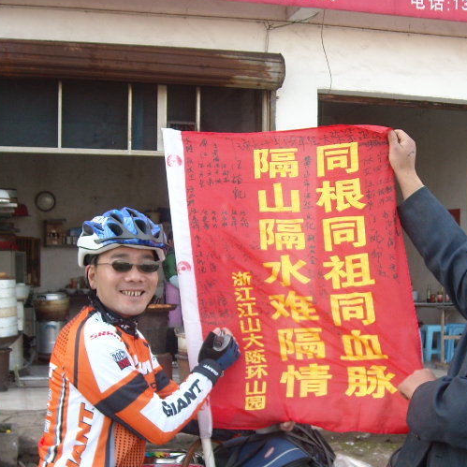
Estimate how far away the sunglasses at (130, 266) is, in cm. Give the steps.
Edges: (110, 266), (160, 267)
Actual span ≈ 13.0 cm
Span in the image = √((160 - 110)² + (267 - 266)²) = 50 px
Focal length ≈ 970 px
Depth = focal length × actual span / span in the image = 970 × 13.0 / 50 = 252.2 cm
